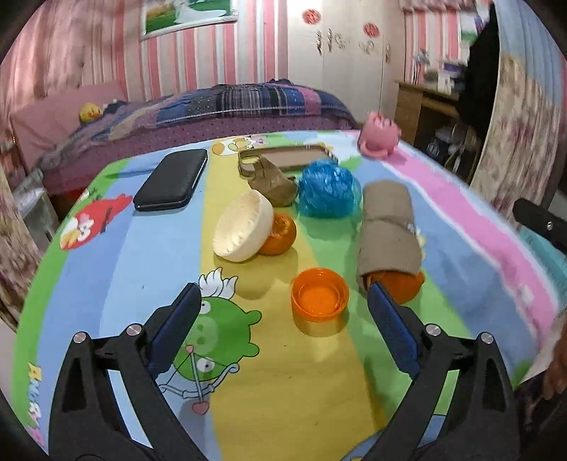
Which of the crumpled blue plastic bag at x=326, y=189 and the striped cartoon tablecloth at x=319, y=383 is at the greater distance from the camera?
The crumpled blue plastic bag
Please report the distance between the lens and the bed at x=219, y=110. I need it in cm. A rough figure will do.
92 cm
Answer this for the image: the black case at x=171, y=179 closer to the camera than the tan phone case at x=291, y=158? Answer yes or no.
Yes
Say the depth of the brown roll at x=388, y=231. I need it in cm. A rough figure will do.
16 cm
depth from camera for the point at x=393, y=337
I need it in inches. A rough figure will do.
3 in
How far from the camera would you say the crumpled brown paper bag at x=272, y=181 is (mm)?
224 mm
